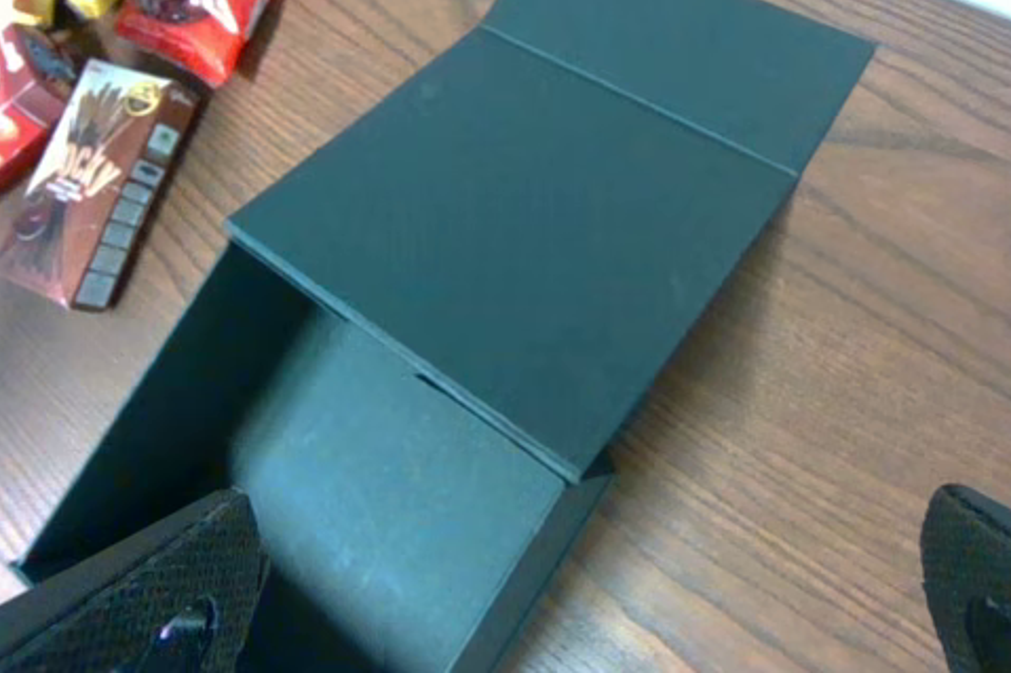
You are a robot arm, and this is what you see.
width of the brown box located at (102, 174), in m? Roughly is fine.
0.08 m

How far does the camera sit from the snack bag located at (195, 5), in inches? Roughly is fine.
16 in

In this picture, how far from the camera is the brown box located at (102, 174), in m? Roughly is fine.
0.41 m

